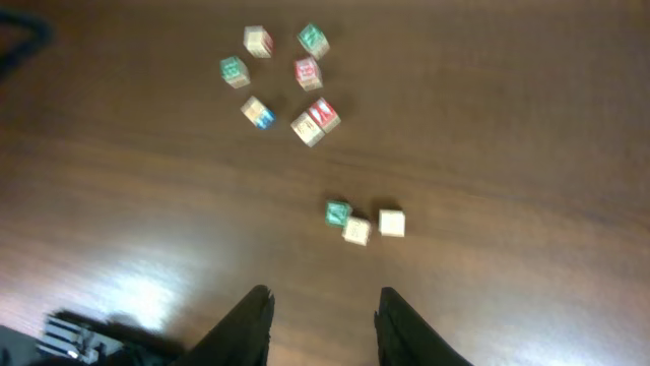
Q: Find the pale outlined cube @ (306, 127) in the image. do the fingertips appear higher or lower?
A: Lower.
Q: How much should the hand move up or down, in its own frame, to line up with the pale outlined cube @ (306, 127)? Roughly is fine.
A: 6 cm down.
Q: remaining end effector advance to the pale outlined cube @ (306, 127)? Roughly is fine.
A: 40 cm.
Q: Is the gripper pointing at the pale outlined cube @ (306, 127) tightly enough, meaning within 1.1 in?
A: No.
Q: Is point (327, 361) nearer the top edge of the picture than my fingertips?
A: No.
